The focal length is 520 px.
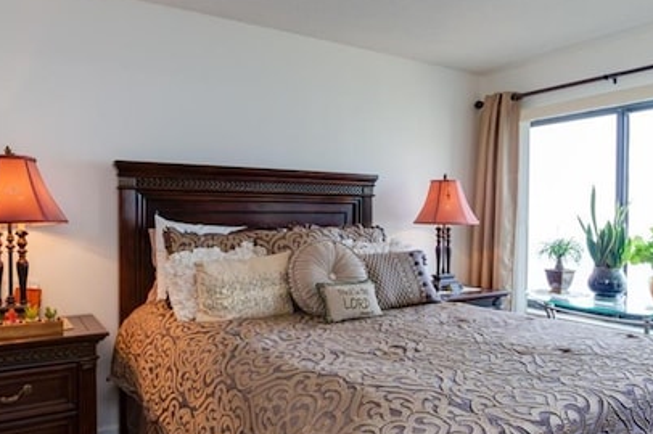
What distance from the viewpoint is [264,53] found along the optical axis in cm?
335

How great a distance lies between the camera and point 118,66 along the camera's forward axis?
2.89 metres

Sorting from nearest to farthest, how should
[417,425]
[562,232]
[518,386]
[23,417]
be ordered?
[417,425], [518,386], [23,417], [562,232]

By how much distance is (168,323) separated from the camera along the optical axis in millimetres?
2328

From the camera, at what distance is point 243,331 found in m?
2.10

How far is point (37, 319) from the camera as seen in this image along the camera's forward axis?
242cm

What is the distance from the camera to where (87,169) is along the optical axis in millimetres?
2820

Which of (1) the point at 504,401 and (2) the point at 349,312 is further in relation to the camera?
(2) the point at 349,312

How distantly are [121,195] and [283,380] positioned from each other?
1.75m

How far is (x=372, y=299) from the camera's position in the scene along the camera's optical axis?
2.50 metres

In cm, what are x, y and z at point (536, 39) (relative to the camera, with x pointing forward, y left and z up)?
(354, -145, 123)

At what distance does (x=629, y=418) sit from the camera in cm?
144

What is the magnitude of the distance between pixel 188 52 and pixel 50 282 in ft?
4.90

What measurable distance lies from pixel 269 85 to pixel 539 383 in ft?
8.22

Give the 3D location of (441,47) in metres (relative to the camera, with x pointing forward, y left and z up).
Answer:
(3.71, -0.83, 1.23)

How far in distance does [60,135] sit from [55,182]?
247 mm

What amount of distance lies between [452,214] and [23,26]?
2.75m

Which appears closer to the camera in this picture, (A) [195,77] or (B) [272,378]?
(B) [272,378]

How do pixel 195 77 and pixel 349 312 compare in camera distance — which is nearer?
pixel 349 312

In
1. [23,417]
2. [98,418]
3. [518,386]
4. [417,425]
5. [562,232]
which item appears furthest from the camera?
[562,232]

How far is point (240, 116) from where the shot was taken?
3272 mm

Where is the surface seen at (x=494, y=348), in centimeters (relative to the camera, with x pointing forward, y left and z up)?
(189, -61, -47)

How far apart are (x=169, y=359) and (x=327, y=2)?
2076mm
